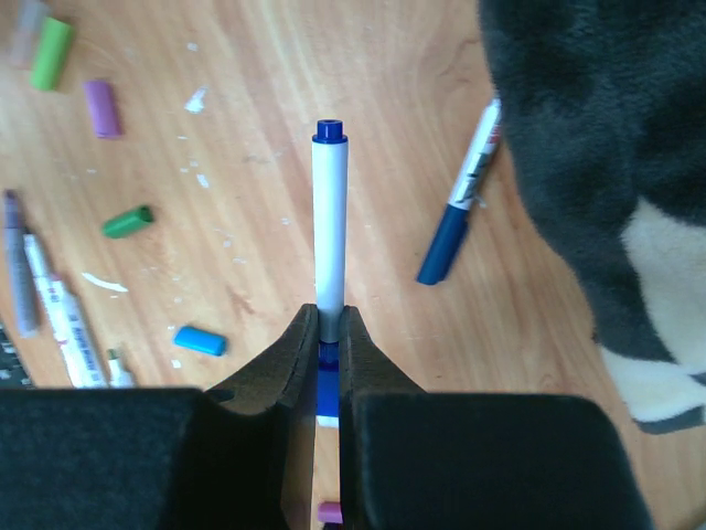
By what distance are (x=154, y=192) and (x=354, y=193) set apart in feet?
0.406

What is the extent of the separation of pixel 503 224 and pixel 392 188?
58 millimetres

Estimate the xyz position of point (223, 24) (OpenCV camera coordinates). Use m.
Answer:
(-0.065, -0.122, 0.219)

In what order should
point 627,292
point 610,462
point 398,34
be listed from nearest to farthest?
point 610,462
point 627,292
point 398,34

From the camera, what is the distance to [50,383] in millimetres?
321

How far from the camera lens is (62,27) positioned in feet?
0.770

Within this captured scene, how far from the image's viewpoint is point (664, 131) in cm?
10.4

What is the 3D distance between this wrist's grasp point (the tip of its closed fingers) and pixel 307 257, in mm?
96

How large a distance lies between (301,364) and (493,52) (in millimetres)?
100

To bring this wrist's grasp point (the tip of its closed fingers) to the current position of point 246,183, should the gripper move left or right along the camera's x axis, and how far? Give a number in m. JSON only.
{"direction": "left", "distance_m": 0.051}

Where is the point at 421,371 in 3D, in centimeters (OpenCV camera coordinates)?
(4.0, 6.1, 24.1)

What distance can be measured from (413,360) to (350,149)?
120 mm

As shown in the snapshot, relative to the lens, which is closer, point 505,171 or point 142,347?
point 505,171

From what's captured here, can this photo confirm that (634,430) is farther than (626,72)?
Yes

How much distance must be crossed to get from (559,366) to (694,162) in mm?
142

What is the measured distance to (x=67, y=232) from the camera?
28.2cm

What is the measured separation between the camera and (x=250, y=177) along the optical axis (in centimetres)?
23.7

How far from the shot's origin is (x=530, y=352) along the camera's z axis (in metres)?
0.222

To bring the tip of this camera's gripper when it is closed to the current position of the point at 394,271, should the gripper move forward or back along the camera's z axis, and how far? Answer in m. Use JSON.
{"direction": "forward", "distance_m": 0.080}

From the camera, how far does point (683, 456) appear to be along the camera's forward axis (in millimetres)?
215

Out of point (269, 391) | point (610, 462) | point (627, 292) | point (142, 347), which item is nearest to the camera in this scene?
point (610, 462)

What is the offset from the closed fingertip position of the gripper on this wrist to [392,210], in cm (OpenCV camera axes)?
(2.8, -4.6, 7.2)

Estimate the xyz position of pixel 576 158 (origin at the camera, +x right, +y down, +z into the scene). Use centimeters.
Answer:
(6.5, -3.0, 12.3)

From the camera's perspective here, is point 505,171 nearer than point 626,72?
No

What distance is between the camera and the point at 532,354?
0.222m

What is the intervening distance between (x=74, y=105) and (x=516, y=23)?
0.257 meters

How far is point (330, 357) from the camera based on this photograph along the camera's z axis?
5.47 inches
